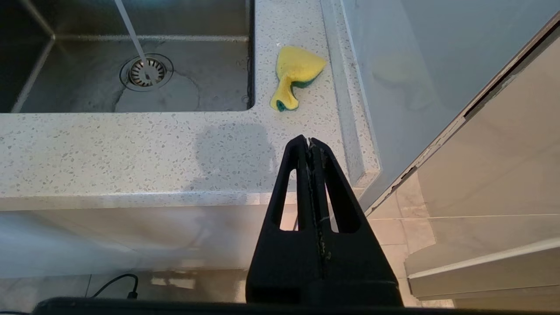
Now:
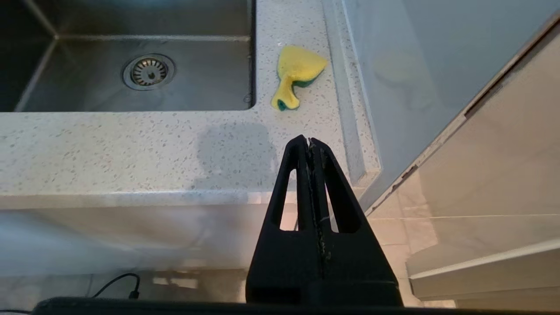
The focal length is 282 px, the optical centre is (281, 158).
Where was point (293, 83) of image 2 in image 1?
[292, 83]
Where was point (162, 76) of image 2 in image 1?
[160, 76]
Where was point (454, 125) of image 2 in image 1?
[454, 127]
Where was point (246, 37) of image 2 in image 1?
[245, 38]
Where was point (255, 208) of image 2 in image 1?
[254, 209]
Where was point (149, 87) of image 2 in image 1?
[147, 87]
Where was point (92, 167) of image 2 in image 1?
[90, 168]
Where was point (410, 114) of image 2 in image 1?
[409, 115]
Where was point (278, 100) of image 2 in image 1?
[277, 101]
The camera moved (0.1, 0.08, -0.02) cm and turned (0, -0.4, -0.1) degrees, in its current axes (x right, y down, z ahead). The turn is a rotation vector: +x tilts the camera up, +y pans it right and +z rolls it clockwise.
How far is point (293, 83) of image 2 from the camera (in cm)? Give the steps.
In image 1: (292, 83)
Lens distortion: small
With the camera's turn undone = (292, 83) rotated by (0, 0.4, 0.1) degrees = (294, 83)
Disparity in x = 294 - 293 = 1 px, too small to triangulate
Depth ≈ 33.3 cm
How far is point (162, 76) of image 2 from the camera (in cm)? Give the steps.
In image 1: (160, 76)
Lens distortion: small
With the camera's turn undone = (160, 76) rotated by (0, 0.4, 0.1) degrees = (162, 76)
Disparity in x = 162 - 162 = 0 px, too small to triangulate
Depth ≈ 61.9 cm
